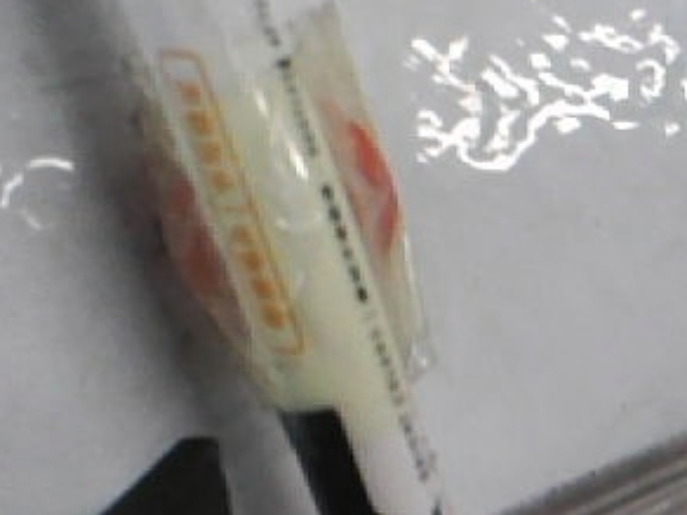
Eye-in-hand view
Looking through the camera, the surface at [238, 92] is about 4.5 inches away.
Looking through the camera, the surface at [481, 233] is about 6.1 inches away.
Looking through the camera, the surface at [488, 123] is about 6.2 inches away.
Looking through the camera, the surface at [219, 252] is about 4.9 inches away.
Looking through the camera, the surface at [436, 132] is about 6.0 inches away.
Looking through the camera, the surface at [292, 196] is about 4.7 inches away.
